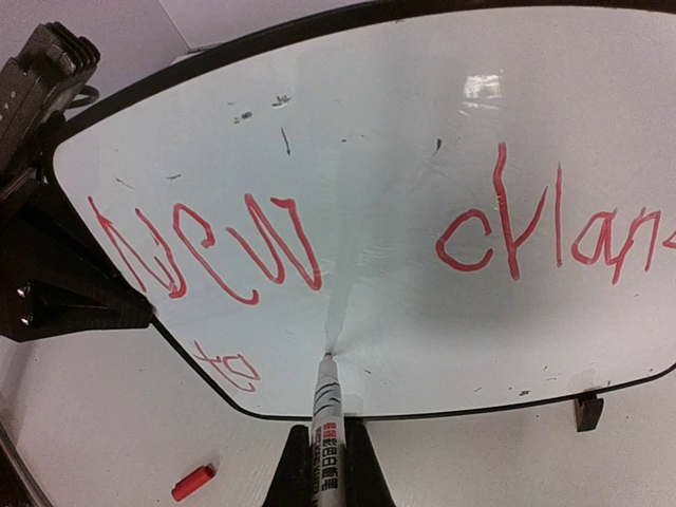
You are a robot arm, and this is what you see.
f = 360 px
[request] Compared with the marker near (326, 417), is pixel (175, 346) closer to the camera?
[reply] no
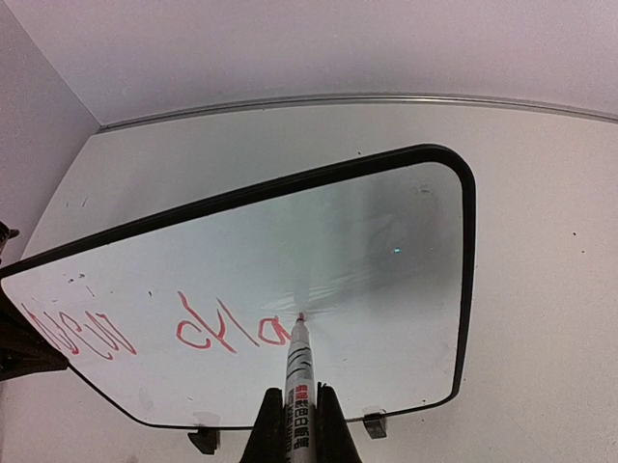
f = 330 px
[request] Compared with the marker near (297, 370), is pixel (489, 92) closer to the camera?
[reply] no
